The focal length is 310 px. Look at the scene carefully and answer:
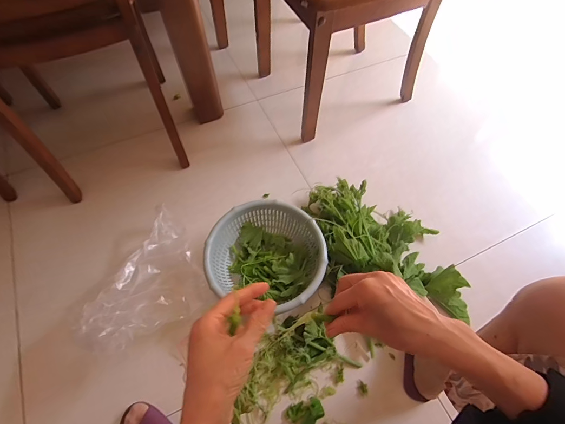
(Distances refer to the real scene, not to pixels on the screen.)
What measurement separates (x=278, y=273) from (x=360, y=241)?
0.754 feet

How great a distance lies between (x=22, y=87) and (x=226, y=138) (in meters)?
0.783

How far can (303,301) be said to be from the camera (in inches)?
25.87

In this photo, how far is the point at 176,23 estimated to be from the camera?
82.7 cm

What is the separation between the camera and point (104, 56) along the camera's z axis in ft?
3.753

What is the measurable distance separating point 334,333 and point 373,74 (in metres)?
1.321

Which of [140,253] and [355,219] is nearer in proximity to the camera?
[140,253]

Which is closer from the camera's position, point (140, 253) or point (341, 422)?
point (341, 422)

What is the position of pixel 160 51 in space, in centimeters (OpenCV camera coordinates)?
(-43.1, -56.7, 113.1)

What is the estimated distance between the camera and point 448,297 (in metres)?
0.751

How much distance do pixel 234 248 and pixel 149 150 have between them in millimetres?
569

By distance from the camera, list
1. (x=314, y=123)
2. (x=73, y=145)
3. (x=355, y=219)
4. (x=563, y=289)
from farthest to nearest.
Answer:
(x=73, y=145) → (x=314, y=123) → (x=355, y=219) → (x=563, y=289)

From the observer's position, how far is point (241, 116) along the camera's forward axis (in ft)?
3.533

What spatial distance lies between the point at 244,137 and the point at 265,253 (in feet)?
1.421

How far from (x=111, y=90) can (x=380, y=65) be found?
1.092m

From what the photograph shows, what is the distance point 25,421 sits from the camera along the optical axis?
2.094 ft

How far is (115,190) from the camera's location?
98.1cm

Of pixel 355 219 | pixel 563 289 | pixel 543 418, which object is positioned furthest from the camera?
pixel 355 219

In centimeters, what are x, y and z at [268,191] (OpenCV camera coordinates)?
(-4.1, -6.0, 94.6)

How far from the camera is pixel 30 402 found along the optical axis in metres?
0.657

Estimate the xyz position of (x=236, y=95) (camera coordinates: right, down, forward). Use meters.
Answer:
(-0.170, -0.440, 1.185)

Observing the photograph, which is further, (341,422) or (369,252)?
(369,252)

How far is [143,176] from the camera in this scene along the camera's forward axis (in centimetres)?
102.8
